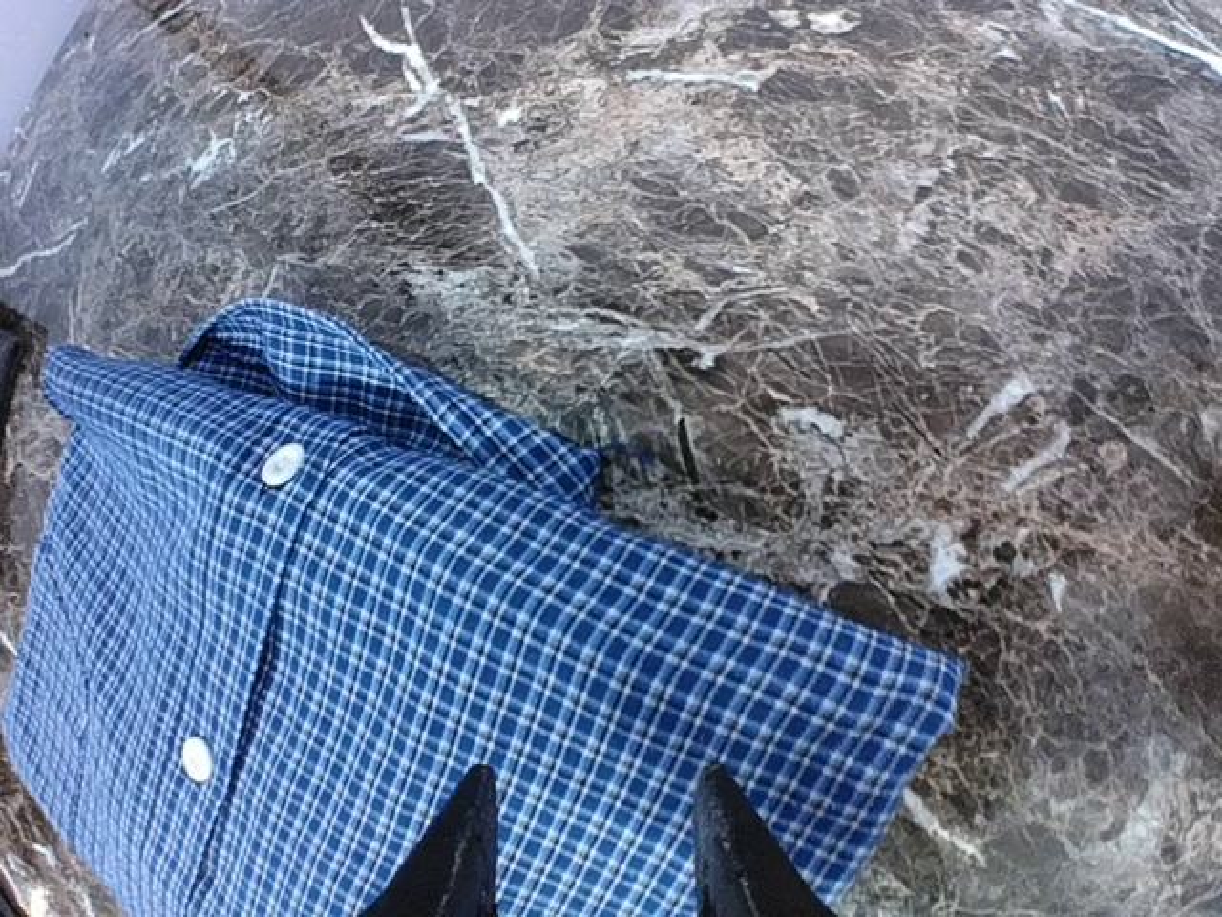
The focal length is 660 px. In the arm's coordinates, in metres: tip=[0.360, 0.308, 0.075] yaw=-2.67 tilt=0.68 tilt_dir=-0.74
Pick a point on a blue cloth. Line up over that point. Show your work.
Blue cloth: at (413, 612)
Going straight down, the gripper lands at: (634, 750)
Offset right in the image ≈ -0.048 m
Offset up in the image ≈ 0.027 m
Image right, in the arm's axes = (cos(yaw), sin(yaw)) = (cos(-2.67), sin(-2.67)) = (-0.891, -0.454)
Image up, in the arm's axes = (-sin(yaw), cos(yaw)) = (0.454, -0.891)
Move = offset right × image right + offset up × image up = -0.048 × (-0.891, -0.454) + 0.027 × (0.454, -0.891) = (0.055, -0.002) m
Goal = tip + move = (0.360, 0.308) + (0.055, -0.002) = (0.415, 0.306) m
Length of the move = √(0.055² + (-0.002)²) = 0.055 m
Lined up already (within 0.02 m)? 0.055 ≥ 0.02, so no
